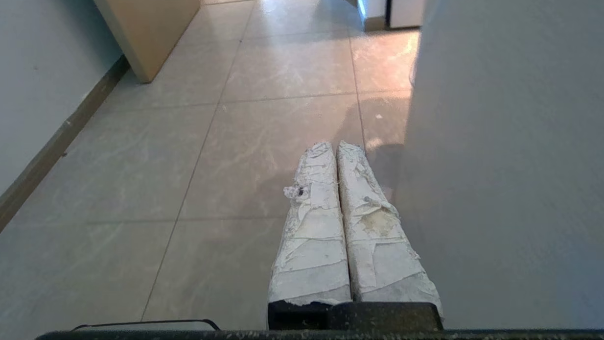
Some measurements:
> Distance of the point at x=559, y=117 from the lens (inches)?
8.3 inches from the camera.
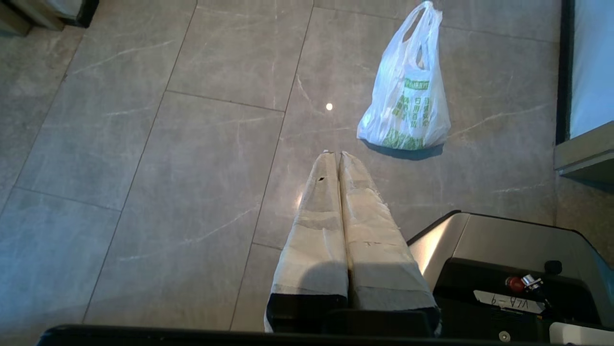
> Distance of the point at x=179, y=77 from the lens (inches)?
39.9 inches from the camera.
